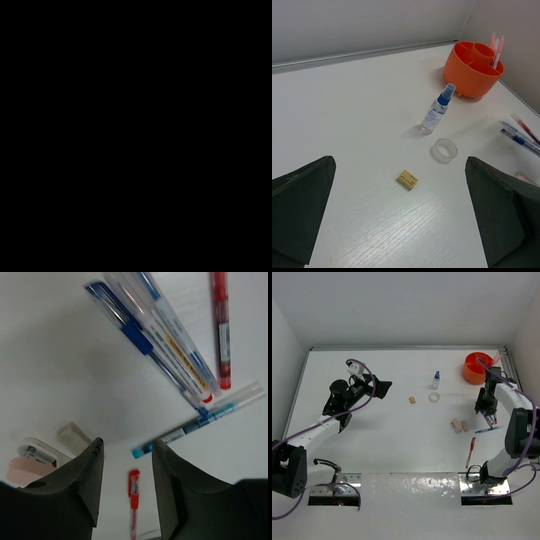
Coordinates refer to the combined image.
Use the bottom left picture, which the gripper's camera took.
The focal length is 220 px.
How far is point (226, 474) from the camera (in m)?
0.260
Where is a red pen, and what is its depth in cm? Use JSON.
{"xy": [220, 328], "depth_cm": 16.6}
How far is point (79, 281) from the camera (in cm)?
15.2
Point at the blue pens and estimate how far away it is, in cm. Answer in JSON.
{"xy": [136, 336], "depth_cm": 16.7}
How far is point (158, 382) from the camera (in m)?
0.194
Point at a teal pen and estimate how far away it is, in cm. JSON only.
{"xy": [198, 419], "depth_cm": 21.4}
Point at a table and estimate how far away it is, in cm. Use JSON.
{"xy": [33, 355], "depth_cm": 17.8}
